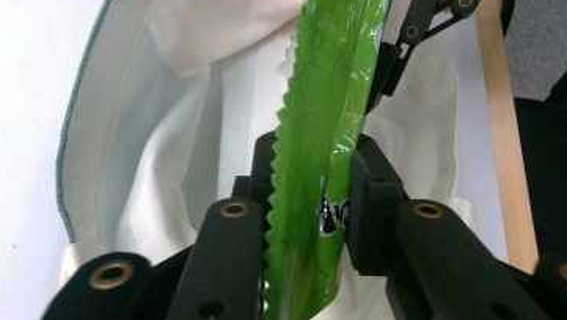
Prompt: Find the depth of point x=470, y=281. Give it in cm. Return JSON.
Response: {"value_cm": 5.6}

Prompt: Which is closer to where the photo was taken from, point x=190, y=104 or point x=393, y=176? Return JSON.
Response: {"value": "point x=393, y=176"}

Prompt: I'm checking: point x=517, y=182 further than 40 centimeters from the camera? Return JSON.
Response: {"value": false}

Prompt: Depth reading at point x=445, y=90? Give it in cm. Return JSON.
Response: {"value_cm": 20.9}

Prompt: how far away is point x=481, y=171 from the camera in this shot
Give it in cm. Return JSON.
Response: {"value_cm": 26.6}

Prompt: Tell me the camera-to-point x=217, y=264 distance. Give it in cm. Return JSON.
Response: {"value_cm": 6.1}

